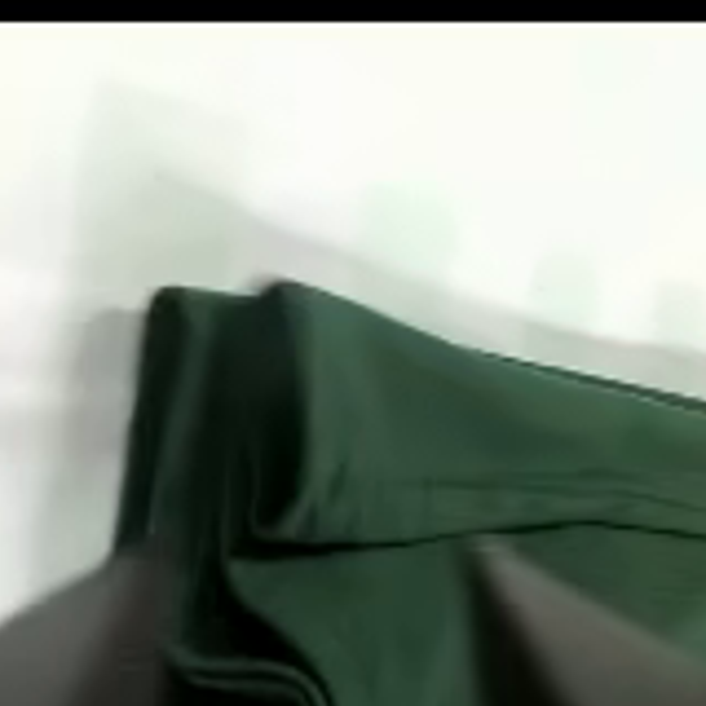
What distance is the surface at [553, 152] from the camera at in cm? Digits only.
31.4
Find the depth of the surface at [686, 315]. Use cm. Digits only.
38.8
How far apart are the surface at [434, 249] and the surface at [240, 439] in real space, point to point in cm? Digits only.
8.3
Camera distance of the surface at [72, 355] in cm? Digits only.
20.2
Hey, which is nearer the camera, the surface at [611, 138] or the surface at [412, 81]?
surface at [412, 81]
